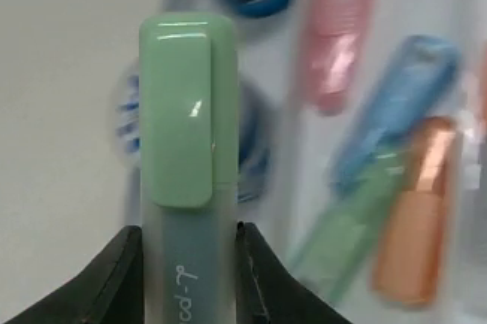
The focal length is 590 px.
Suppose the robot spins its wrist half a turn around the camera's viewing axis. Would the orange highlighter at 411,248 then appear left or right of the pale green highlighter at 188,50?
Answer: left
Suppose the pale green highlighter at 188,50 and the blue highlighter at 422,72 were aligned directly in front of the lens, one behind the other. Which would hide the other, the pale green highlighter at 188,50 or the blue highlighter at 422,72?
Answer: the pale green highlighter
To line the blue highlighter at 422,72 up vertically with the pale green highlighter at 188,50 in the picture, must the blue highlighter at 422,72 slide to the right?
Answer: no
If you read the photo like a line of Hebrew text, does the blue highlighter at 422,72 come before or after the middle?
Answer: before
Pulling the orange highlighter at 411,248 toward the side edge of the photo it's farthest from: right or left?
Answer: left
